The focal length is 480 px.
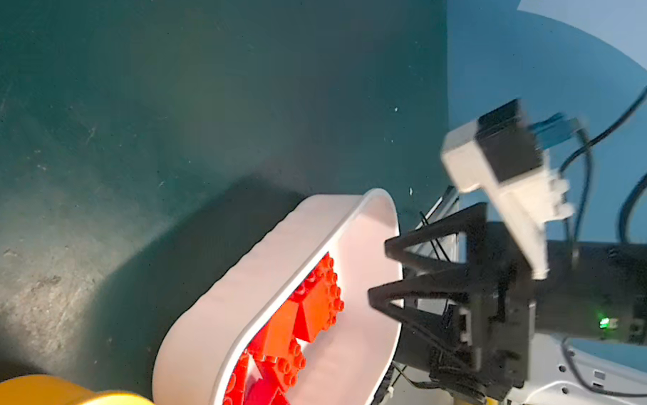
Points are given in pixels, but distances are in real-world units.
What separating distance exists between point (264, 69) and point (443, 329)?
0.681 ft

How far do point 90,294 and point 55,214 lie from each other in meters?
0.046

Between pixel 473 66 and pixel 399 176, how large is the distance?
224 mm

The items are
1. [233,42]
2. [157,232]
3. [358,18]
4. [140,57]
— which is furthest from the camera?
[358,18]

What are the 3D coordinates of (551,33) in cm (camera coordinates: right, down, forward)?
(28.3, -20.0, 65.1)

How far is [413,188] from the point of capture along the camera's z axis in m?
0.633

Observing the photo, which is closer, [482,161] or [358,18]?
[482,161]

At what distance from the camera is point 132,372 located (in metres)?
0.264

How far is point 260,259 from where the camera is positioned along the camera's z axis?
0.325m

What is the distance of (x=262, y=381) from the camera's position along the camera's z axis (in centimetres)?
36.2

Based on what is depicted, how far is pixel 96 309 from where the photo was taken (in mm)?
237

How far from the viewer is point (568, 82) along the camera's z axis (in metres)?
0.668

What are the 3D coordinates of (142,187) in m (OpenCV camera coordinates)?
(-0.102, -0.007, 0.254)

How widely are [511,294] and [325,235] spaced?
0.118 meters

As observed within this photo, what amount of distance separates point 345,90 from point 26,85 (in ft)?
0.974

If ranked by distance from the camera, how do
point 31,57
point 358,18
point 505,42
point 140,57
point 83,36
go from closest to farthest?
point 31,57 → point 83,36 → point 140,57 → point 358,18 → point 505,42

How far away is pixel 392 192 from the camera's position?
0.575 metres

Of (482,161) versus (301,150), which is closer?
(482,161)

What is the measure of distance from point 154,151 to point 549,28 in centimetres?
57.2

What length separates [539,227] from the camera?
30.2cm

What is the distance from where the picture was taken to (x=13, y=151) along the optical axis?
0.191 m

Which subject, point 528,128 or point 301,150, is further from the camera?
point 301,150

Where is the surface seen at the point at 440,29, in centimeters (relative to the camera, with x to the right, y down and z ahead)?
(14.6, -20.9, 64.7)
